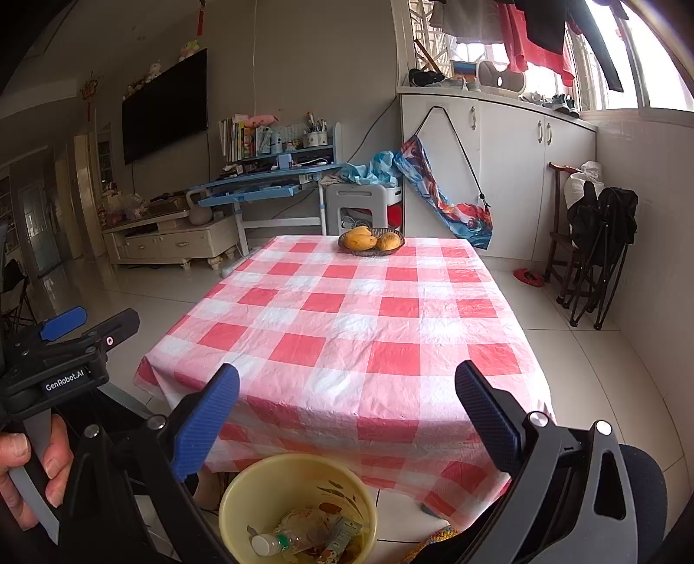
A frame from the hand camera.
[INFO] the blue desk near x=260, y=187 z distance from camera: 116.8 cm.
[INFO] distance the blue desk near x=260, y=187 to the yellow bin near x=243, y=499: 122.5 cm.
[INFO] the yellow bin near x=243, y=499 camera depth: 29.0 cm.
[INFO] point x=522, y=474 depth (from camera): 4.6 cm.
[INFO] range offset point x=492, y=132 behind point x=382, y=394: 78.3 cm.
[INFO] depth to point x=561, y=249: 113.7 cm.
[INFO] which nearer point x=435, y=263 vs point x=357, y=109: Point x=435, y=263.
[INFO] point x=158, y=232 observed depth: 160.3 cm.
